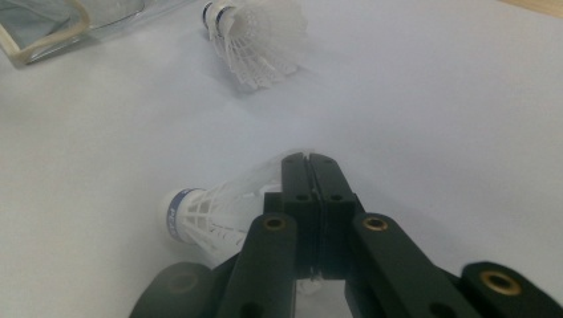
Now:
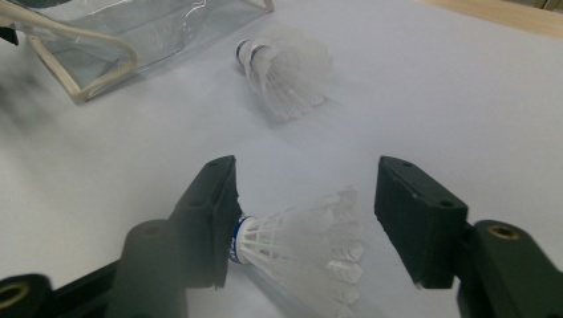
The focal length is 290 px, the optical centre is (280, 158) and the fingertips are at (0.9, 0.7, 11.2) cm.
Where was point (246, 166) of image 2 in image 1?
[203, 139]
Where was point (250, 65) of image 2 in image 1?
[216, 29]
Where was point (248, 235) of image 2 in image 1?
[191, 207]
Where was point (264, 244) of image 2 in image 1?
[203, 216]
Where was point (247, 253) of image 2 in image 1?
[188, 228]
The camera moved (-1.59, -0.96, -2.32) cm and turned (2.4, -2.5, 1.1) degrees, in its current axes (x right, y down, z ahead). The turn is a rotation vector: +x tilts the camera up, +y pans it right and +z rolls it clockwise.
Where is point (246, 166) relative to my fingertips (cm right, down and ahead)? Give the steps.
Same point in image 1: (203, 139)
Lens distortion: small
Without the rotation = (203, 139) rotated by (-2.4, 2.5, -1.1) degrees = (216, 153)
Shift in x = 216 - 246 = -30 px
Pixels from centre = 216 - 280 = -64 px
Depth = (focal length · move right - pixels from centre · move ahead) / shift = (290 · (-1.59) - (-64) · (-2.32)) / (-30) = (-461.1 - 148.48) / (-30) = -609.58 / (-30) = 20.3 cm
Right of the camera = (x - centre x) · depth / focal length = (246 - 280) · 20.3 / 290 = -2.4 cm
Down from the camera = (y - centre y) · depth / focal length = (166 - 158) · 20.3 / 290 = 0.6 cm
From the fingertips = (right, down, depth) - fingertips = (-2.4, 0.6, 20.3) - (0.9, 0.7, 11.2) = (-3.3, -0.1, 9.1) cm
Between the fingers? no
